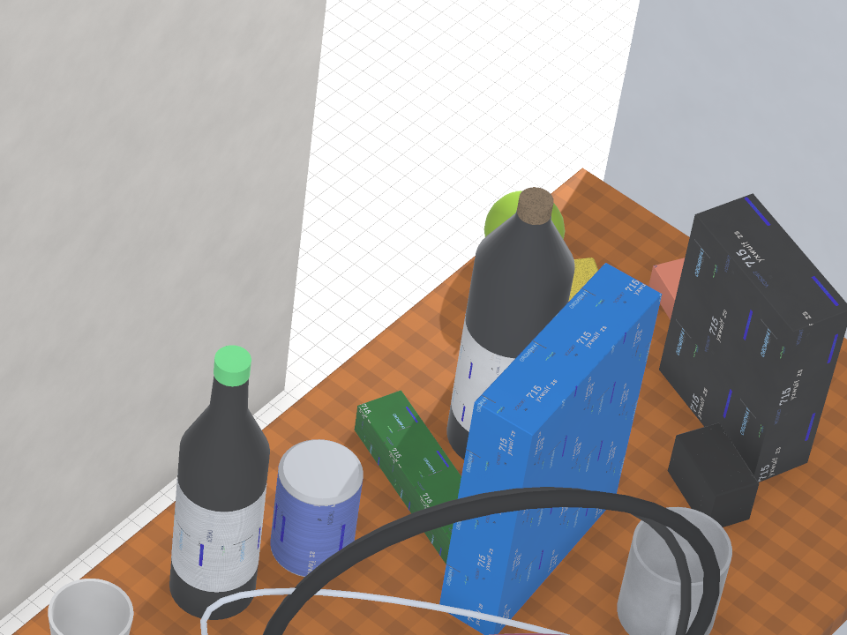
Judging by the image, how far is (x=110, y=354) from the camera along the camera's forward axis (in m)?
3.529

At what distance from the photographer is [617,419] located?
2918 millimetres

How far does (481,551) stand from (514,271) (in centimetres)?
24.3

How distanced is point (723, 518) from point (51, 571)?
0.967 m

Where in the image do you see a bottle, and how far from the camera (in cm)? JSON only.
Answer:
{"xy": [220, 496], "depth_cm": 278.3}

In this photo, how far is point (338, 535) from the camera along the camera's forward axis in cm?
291.1

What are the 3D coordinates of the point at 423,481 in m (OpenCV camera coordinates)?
(0.000, 0.148, 2.992)

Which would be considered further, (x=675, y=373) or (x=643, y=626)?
(x=675, y=373)

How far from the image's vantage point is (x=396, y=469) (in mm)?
3010

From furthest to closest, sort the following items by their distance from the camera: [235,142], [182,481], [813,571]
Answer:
1. [235,142]
2. [813,571]
3. [182,481]

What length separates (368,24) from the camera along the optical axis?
14.364 feet

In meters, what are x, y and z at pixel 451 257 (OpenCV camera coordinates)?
(0.034, -0.073, 4.108)

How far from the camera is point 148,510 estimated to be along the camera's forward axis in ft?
12.441

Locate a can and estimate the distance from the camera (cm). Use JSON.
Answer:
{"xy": [315, 504], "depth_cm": 287.1}

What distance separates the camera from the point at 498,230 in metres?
2.897

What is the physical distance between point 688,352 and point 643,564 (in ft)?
0.954

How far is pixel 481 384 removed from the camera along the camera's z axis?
2980 millimetres

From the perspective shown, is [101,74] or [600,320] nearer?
[600,320]

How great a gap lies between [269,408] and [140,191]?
23.12 inches
